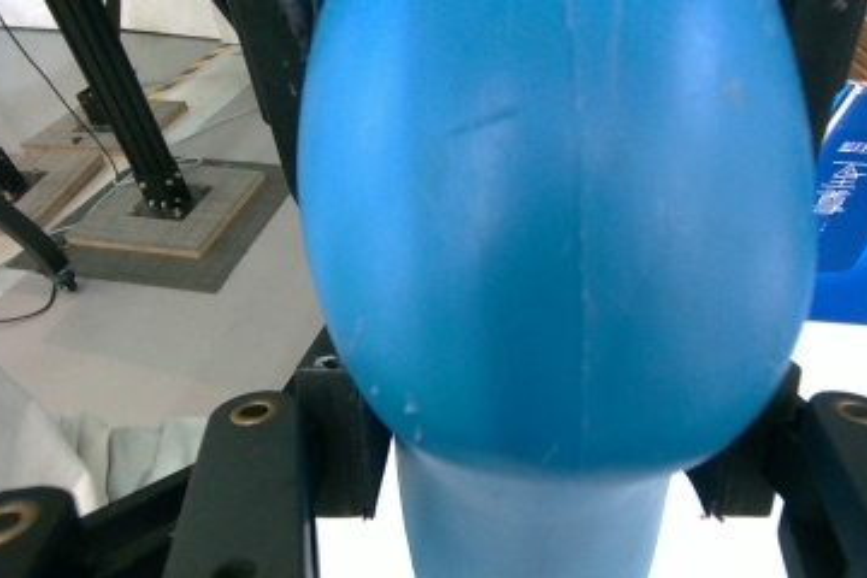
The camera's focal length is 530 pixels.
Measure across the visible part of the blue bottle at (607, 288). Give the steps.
Real size ~ 5.4 cm
Edges: (319, 288), (810, 288)
Apparent size = 810 - 319 = 491 px
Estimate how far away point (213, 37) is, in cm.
265.6
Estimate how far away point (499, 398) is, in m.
0.054
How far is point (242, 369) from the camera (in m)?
1.125
